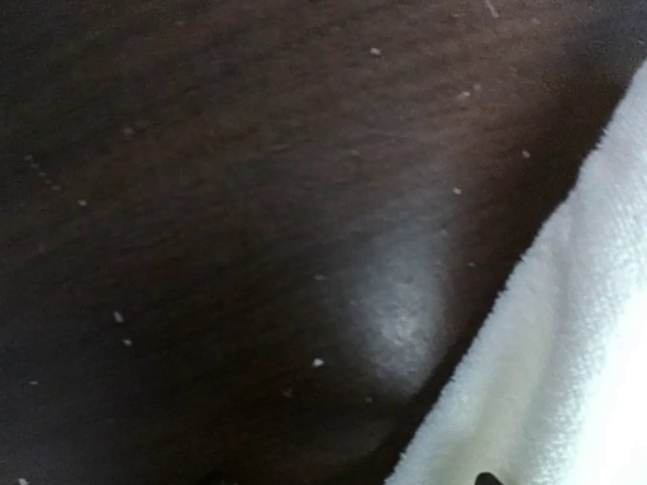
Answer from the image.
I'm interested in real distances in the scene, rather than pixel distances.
Input: Say how far the spot at x=57, y=418 is from the spot at x=148, y=253.
Output: 0.047 metres
Input: Say how far the spot at x=280, y=367 is from the spot at x=236, y=33.
Output: 0.072 metres
Input: Say how far the spot at x=191, y=457 is from the spot at x=583, y=423.
Output: 0.103 metres
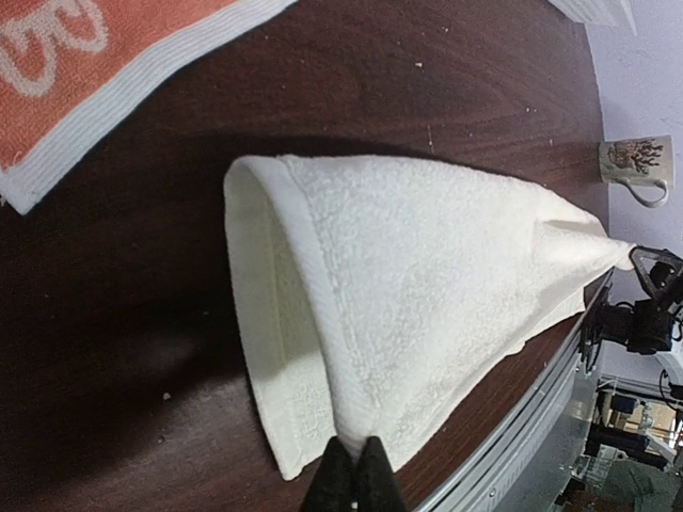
Input: Say how far the spot at x=298, y=408 is from the spot at x=163, y=45.
Output: 0.142 metres
Input: Say how far the spot at x=126, y=306 is from the spot at x=589, y=153.
Output: 0.589 metres
Input: Say how far the spot at x=392, y=139 is from the spot at x=610, y=131.
Output: 0.690 metres
